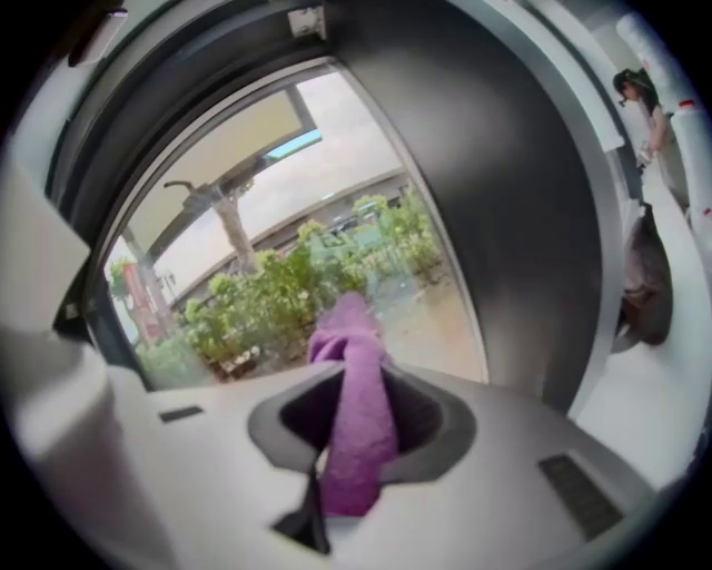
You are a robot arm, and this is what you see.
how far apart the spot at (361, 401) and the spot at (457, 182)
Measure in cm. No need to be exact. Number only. 15
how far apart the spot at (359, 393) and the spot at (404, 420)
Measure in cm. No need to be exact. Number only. 3
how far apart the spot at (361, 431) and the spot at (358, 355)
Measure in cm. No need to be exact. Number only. 4
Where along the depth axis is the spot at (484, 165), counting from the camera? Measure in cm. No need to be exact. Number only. 7
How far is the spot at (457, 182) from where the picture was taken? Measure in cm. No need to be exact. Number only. 10
